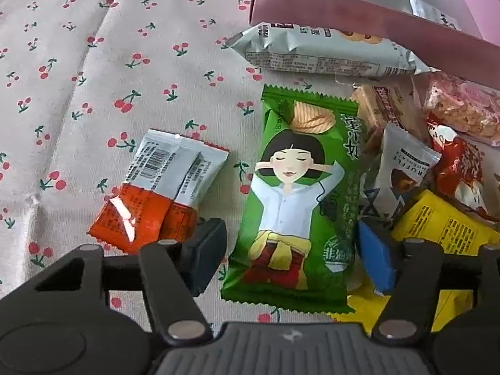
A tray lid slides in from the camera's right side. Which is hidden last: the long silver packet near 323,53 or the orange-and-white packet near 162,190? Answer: the orange-and-white packet
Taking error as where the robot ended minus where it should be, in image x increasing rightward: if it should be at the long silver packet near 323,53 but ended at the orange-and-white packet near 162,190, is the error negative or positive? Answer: negative
